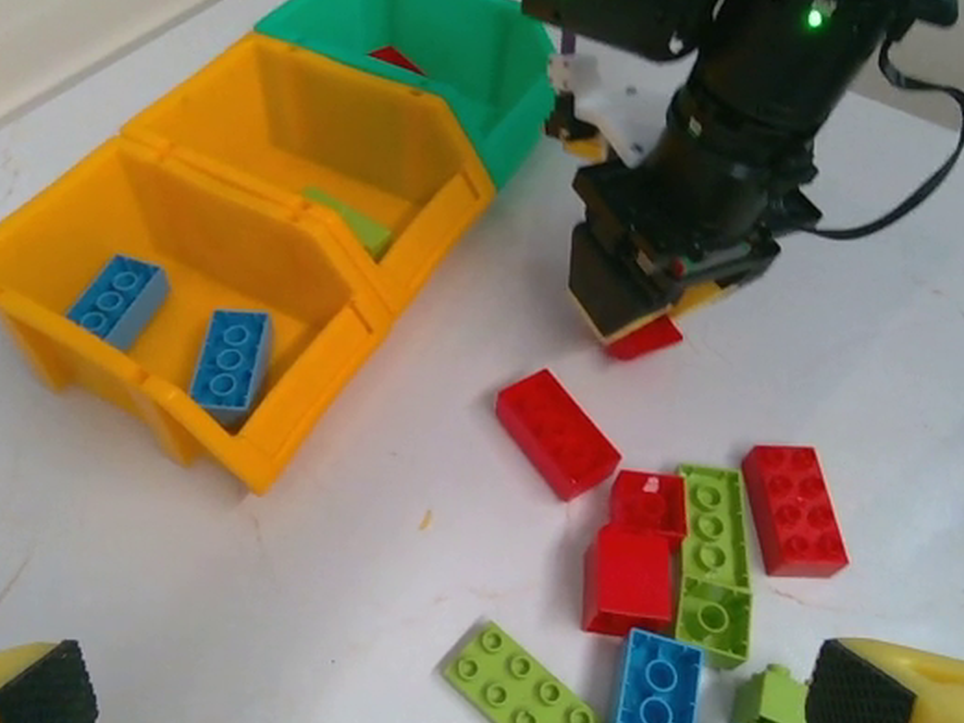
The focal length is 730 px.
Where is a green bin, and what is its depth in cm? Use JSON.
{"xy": [482, 56], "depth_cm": 51.5}
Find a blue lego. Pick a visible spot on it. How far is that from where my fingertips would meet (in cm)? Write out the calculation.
Where the fingertips would meet: pixel (444, 678), depth ≈ 9.4 cm
Blue lego: pixel (121, 302), depth ≈ 39.7 cm
Forward = object depth − fingertip depth = 39.7 − 9.4 = 30.3 cm
Right of the fingertips ≈ -17.2 cm
Down from the fingertips ≈ -9.3 cm
Straight-line distance = √(forward² + right² + down²) = √(30.3² + (-17.2)² + (-9.3)²) = 36.1 cm
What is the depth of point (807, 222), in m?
0.33
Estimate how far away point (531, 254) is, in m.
0.46
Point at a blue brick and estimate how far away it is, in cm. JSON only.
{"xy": [235, 354], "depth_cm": 38.4}
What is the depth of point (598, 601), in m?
0.31
